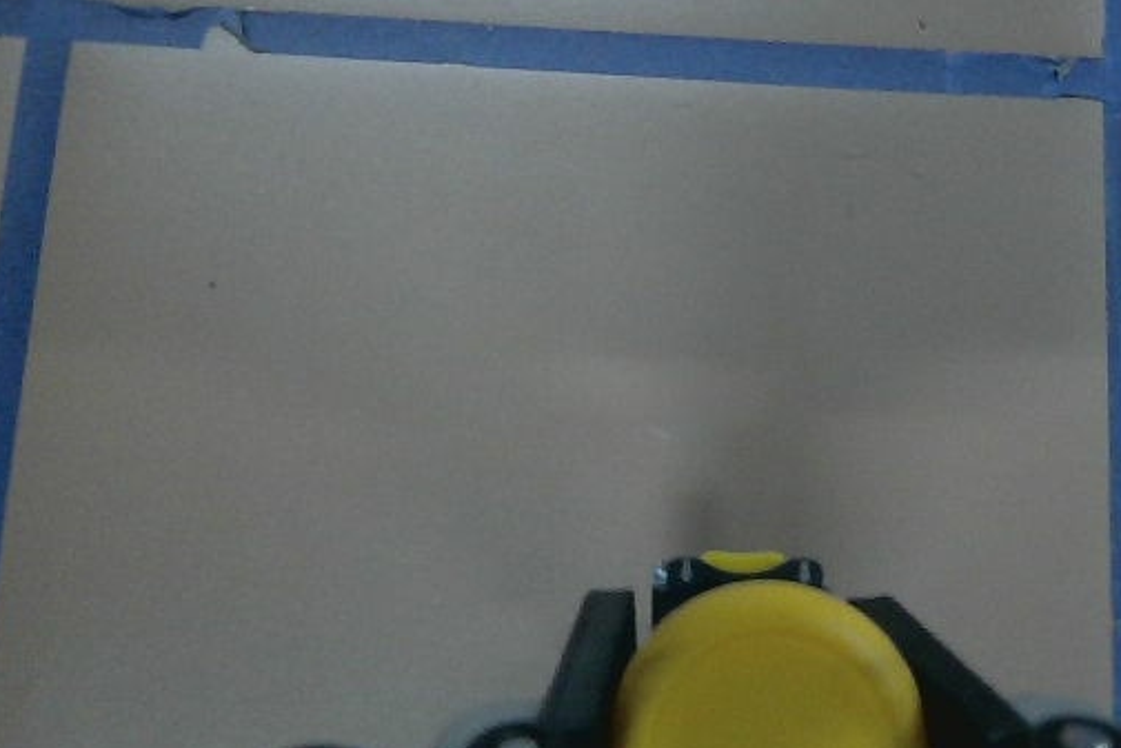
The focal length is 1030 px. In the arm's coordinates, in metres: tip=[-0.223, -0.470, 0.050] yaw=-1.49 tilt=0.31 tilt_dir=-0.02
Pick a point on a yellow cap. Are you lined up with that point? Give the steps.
Yellow cap: at (766, 704)
Where the gripper would land: (742, 653)
Error right in the image: about 0.001 m
Error up in the image: about -0.003 m
Image right, in the arm's axes = (cos(yaw), sin(yaw)) = (cos(-1.49), sin(-1.49)) = (0.081, -0.997)
Image up, in the arm's axes = (-sin(yaw), cos(yaw)) = (0.997, 0.081)
Move = error right * image right + error up * image up = 0.001 * (0.081, -0.997) + (-0.003) * (0.997, 0.081) = (-0.003, -0.001) m
Target = tip + move = (-0.223, -0.470) + (-0.003, -0.001) = (-0.226, -0.471) m
Distance to move = sqrt((-0.003)^2 + (-0.001)^2) = 0.003 m
Lined up (within 0.02 m)? 0.003 < 0.02, so yes
